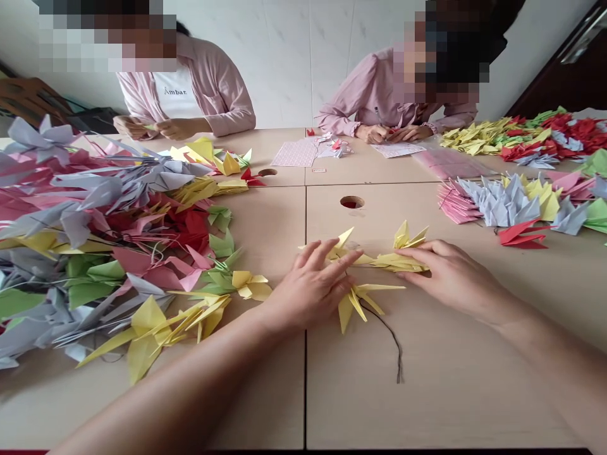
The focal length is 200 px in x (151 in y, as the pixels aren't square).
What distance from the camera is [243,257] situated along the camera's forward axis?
13.58 inches

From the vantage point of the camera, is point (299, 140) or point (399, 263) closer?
point (399, 263)

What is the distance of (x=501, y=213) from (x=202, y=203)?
59.8 centimetres

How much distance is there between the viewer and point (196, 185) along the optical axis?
0.370 meters

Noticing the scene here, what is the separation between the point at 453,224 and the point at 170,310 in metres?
0.514

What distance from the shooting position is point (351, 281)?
254mm

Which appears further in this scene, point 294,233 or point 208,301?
point 294,233

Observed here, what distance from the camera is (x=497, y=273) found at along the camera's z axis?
0.292m

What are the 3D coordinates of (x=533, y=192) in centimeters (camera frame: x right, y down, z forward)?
(46.4, -9.4, 38.2)

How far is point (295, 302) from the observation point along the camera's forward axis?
213 millimetres

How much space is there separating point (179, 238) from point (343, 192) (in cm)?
35.3

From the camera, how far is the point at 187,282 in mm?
267

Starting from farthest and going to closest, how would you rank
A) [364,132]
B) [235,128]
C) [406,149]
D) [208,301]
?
[235,128] → [364,132] → [406,149] → [208,301]

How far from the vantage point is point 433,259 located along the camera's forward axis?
24.1 cm

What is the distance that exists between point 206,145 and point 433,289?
2.447 feet

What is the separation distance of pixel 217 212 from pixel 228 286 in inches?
8.28

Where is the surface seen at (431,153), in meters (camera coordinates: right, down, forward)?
(0.372, -0.286, 0.565)

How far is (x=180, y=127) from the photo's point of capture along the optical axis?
0.671 metres

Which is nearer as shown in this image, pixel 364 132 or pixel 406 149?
pixel 406 149

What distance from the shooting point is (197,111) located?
2.511 ft

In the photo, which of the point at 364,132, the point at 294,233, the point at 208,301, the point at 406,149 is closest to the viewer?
the point at 208,301

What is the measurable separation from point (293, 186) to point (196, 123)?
0.525 meters

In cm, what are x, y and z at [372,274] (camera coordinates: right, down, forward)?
(10.7, 9.6, 30.3)
